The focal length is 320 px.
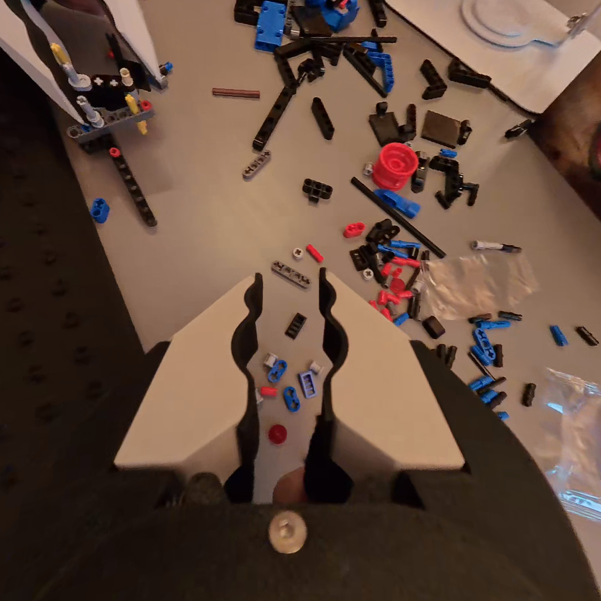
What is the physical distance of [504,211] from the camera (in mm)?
282

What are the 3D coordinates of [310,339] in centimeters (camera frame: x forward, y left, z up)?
(21.9, -0.7, -2.7)

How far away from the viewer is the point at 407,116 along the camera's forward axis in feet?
0.975

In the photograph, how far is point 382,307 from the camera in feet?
0.768

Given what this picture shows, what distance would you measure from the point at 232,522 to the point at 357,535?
0.019 metres

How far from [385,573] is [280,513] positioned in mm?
17

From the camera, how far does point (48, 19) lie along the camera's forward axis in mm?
276

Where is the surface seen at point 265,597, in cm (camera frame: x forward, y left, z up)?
(4.2, 0.5, -3.9)

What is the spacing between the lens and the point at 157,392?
75 millimetres

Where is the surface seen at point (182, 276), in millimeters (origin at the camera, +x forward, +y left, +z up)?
(220, 81, 15)

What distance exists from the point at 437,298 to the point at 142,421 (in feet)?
0.724

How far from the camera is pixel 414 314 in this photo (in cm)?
23.1

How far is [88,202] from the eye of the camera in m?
0.228

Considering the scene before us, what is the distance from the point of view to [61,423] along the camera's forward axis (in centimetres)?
16.3

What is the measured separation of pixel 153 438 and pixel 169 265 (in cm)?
17.5

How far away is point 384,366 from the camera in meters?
0.085
